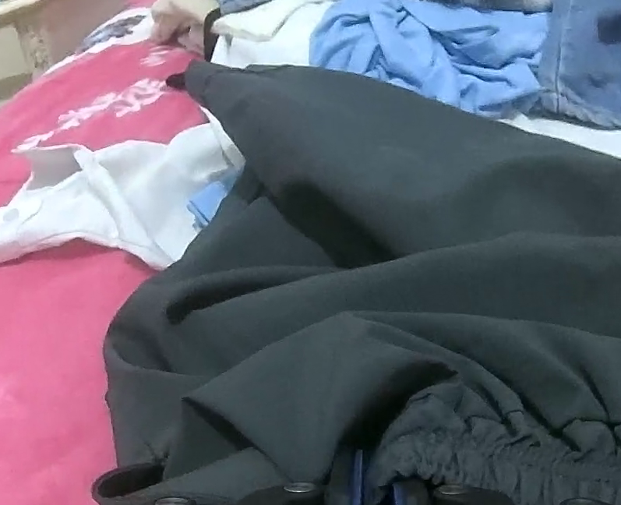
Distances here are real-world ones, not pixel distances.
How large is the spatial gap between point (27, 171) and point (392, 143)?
28.9 cm

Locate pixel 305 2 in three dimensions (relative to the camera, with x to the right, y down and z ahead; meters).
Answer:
(-0.008, -0.181, 0.397)

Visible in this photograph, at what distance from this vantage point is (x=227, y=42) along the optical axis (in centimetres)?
42.4

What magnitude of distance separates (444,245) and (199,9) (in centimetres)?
41.4

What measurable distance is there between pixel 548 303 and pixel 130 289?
0.190m

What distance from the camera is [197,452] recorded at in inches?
6.00

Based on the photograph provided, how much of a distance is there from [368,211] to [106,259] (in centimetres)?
15.2

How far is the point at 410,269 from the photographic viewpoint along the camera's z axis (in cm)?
17.7

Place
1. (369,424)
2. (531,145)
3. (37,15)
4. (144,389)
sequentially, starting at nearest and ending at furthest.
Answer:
(369,424) → (144,389) → (531,145) → (37,15)

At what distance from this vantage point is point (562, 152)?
212 mm

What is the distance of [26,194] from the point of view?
0.354 meters

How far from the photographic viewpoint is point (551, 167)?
20.8 centimetres

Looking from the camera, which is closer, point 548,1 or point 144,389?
point 144,389

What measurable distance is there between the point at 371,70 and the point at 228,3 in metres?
0.186

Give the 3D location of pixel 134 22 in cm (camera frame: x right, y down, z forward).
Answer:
(-23.5, -30.4, 70.6)

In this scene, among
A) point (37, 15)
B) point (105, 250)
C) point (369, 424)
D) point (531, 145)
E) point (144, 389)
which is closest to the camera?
point (369, 424)

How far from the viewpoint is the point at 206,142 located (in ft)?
1.121

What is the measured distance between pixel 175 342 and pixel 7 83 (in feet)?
3.230

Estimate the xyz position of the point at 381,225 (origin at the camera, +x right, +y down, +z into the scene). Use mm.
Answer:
(25, -10, 207)

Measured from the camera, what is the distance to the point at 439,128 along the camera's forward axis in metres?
0.240

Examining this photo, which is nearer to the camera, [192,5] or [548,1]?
[548,1]

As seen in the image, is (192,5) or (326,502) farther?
(192,5)

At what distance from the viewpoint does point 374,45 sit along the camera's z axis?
1.075ft
